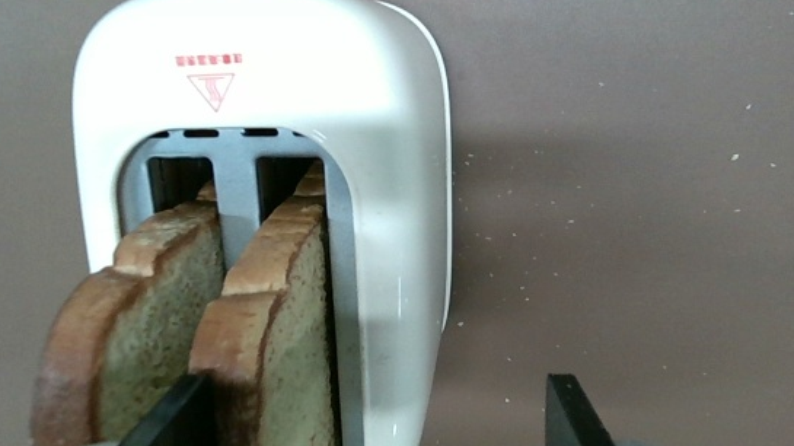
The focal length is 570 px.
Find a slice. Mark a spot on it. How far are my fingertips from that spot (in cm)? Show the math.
Where the fingertips would meet: pixel (381, 385), depth ~ 16.4 cm
Slice: pixel (123, 333), depth ~ 15.6 cm
Ahead = object depth - fingertip depth = 15.6 - 16.4 = -0.8 cm
Right of the fingertips ~ -7.2 cm
Down from the fingertips ~ -1.7 cm
Distance = sqrt(ahead**2 + right**2 + down**2) = sqrt((-0.8)**2 + (-7.2)**2 + (-1.7)**2) = 7.4 cm
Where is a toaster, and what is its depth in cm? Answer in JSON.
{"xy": [229, 82], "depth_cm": 19.0}
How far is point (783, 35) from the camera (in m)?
0.32
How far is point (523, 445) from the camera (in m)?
0.39
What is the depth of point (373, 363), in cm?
20.7
